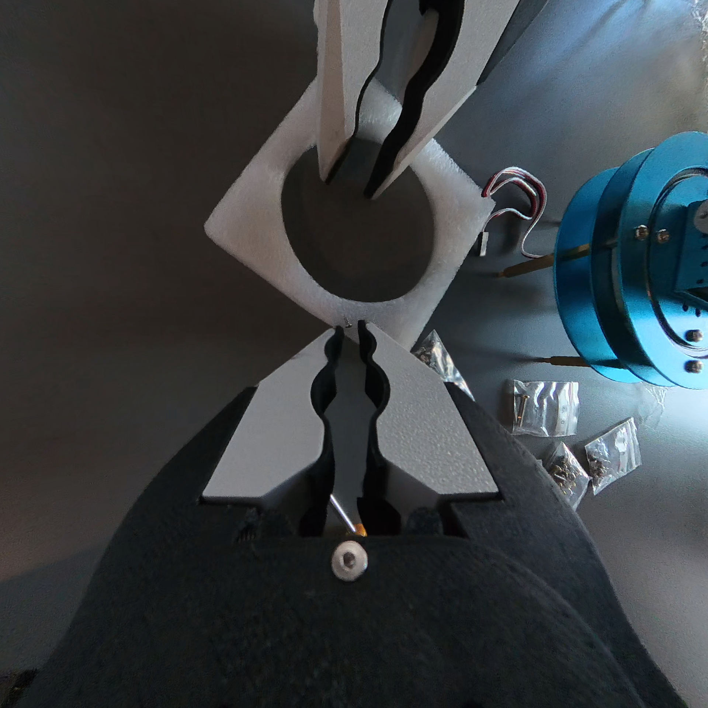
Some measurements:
camera to the point at [459, 7] distance pls
A. 54 mm B. 110 mm
-> B. 110 mm
How far away from the viewer does the point at [700, 394] sit?
A. 401 mm B. 271 mm
-> B. 271 mm
Tell me the distance from the viewpoint to the point at [21, 655].
A. 123 mm B. 81 mm C. 54 mm D. 184 mm
-> A. 123 mm
Report the depth value at the point at [680, 48].
A. 252 mm B. 115 mm
-> A. 252 mm
